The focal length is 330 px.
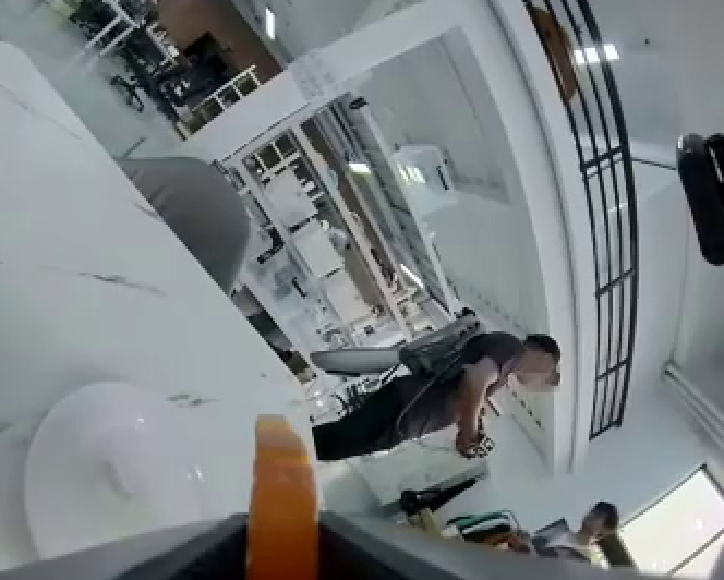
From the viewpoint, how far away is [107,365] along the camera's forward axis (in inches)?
6.80

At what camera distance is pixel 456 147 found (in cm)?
332.4

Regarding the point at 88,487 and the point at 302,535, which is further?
the point at 88,487

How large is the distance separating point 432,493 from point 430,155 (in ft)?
13.45

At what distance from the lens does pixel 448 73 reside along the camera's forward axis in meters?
2.68

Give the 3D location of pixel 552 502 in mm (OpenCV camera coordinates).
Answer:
(2689, 2632, 3706)

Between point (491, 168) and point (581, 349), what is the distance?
1856mm

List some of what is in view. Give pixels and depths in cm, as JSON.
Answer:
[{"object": "plate", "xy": [123, 469], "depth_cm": 13.4}, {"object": "slice", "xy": [280, 546], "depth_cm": 6.9}]

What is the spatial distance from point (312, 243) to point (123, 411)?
81.97 inches

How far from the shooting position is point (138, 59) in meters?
4.01

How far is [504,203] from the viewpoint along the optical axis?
2813mm

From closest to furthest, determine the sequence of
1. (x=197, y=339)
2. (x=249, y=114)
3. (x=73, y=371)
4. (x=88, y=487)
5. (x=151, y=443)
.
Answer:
(x=88, y=487)
(x=73, y=371)
(x=151, y=443)
(x=197, y=339)
(x=249, y=114)

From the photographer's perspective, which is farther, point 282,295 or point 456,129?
point 456,129

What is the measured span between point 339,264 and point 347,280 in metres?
0.15

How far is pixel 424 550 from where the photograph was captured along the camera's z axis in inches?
3.05

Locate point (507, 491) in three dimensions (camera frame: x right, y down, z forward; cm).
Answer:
(212.7, 263.4, 399.9)

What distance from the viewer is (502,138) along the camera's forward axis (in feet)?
7.30

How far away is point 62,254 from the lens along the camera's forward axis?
183 millimetres
